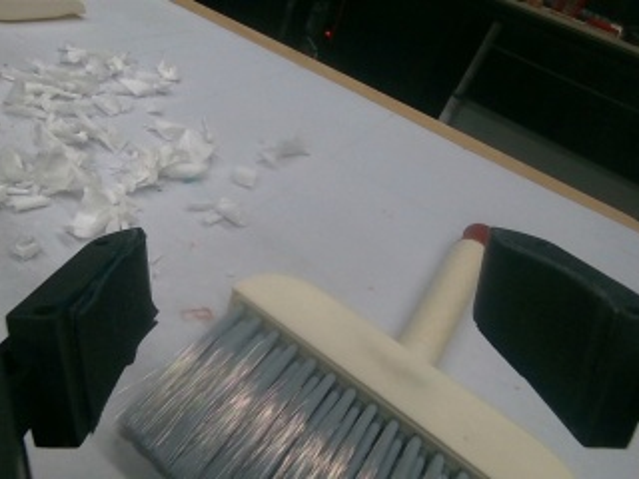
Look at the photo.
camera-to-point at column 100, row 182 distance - 24.1 centimetres
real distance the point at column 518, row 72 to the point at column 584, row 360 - 168.7 centimetres
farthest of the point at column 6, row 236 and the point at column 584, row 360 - the point at column 6, row 236
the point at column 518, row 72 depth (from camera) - 152.9 centimetres
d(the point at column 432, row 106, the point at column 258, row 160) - 158.9 centimetres
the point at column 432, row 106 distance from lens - 175.5 centimetres
